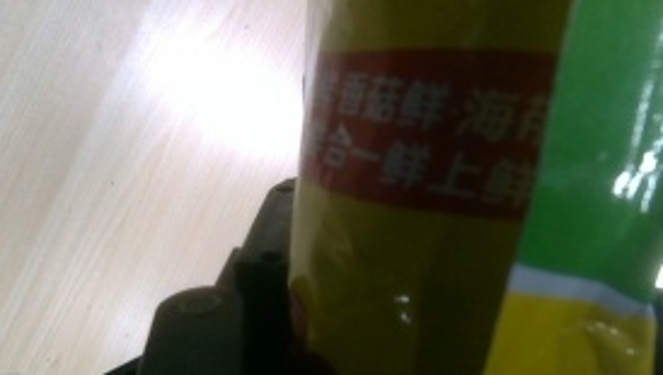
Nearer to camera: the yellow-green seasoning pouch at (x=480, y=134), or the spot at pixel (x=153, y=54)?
the yellow-green seasoning pouch at (x=480, y=134)
